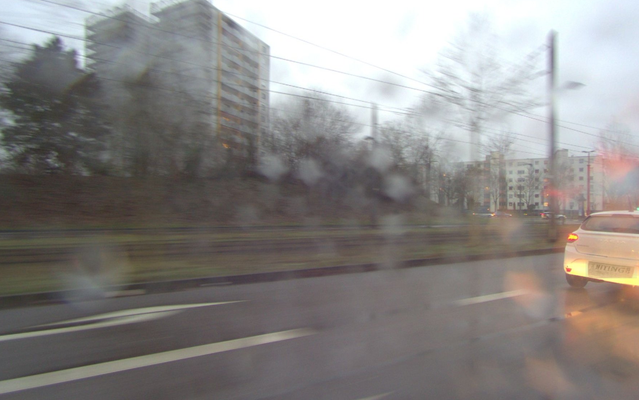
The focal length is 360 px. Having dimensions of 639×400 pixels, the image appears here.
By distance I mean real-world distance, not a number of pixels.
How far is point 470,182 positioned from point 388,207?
104 feet

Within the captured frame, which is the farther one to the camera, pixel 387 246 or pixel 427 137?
pixel 427 137

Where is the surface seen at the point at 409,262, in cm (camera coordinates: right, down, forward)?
(225, 149, 882)

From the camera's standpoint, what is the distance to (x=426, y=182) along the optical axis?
2732 cm

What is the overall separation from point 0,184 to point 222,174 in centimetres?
1713

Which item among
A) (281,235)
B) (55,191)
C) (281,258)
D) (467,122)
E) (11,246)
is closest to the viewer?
(281,258)

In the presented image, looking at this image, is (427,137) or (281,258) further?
(427,137)

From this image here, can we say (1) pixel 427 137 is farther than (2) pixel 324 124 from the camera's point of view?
Yes

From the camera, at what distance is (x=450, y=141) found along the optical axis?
27.1 meters

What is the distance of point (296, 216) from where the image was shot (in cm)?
3357

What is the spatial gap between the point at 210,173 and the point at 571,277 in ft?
113

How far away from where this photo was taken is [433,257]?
9.48m

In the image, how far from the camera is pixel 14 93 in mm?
24701

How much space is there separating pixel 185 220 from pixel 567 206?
25.5 m

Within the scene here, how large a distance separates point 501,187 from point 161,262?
32.1m

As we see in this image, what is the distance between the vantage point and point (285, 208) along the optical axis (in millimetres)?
34786

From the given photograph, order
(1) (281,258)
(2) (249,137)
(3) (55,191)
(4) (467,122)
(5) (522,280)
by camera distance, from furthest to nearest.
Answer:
1. (2) (249,137)
2. (3) (55,191)
3. (4) (467,122)
4. (1) (281,258)
5. (5) (522,280)

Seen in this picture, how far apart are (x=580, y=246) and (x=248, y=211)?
2818 centimetres

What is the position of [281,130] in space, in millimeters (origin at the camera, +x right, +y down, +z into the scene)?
(-3649, -6451, 34201)

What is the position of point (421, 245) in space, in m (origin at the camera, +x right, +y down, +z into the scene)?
(3.19, 1.37, 11.07)

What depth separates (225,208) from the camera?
30.7m

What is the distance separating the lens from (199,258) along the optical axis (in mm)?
8068

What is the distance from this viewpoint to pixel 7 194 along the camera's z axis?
24.8 m
